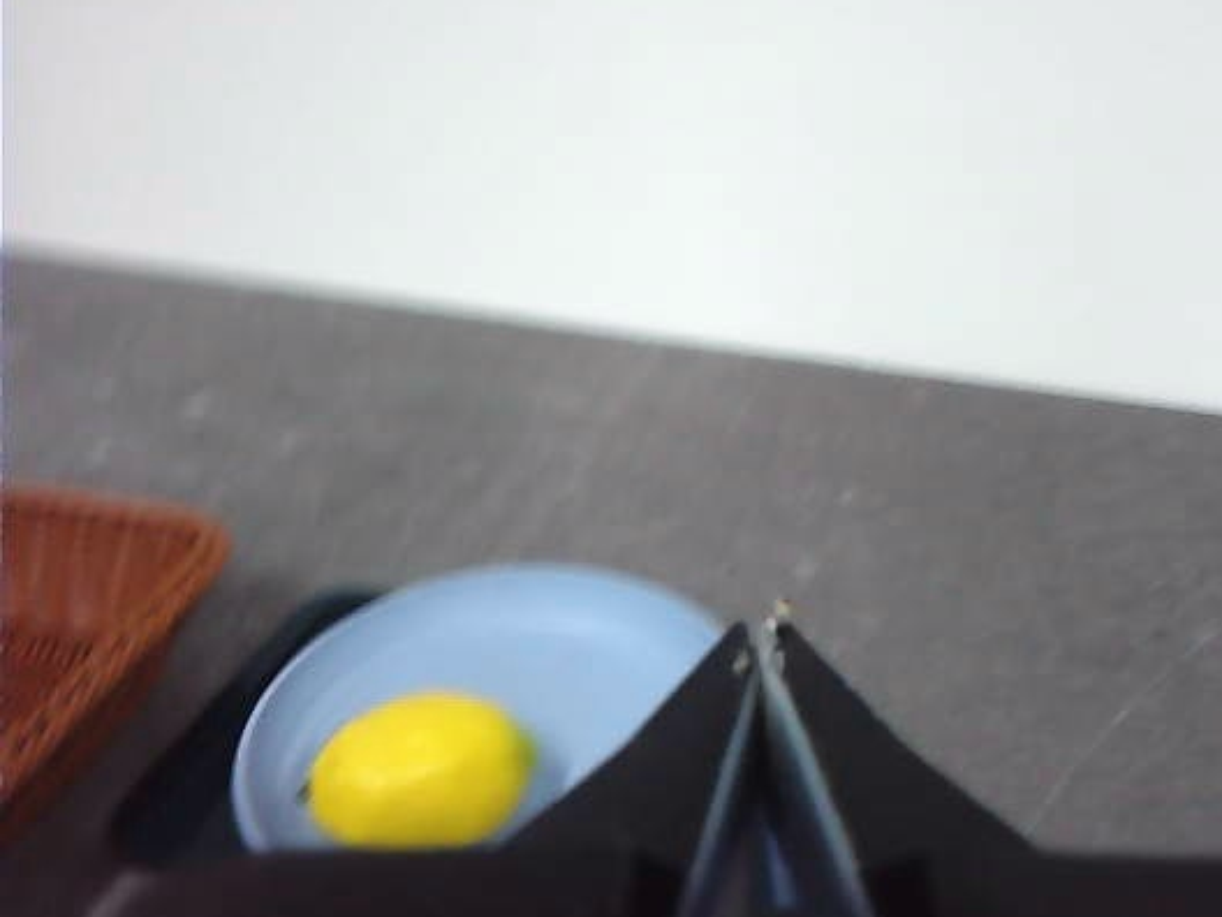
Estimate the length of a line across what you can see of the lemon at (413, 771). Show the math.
Physical size ≈ 7.5 cm
Edge pixels: (311, 771), (531, 771)
Size in the image = 531 − 311 = 220 px
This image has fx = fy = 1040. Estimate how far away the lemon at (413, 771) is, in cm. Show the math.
Distance from the camera = focal length × physical size ÷ size in the image = 1040 × 7.5 ÷ 220 = 35.5 cm
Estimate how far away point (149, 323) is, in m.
0.78
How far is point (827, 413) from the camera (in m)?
0.74
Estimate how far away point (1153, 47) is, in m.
0.68
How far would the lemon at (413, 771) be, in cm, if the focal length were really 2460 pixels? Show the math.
Distance from the camera = focal length × physical size ÷ size in the image = 2460 × 7.5 ÷ 220 = 83.9 cm
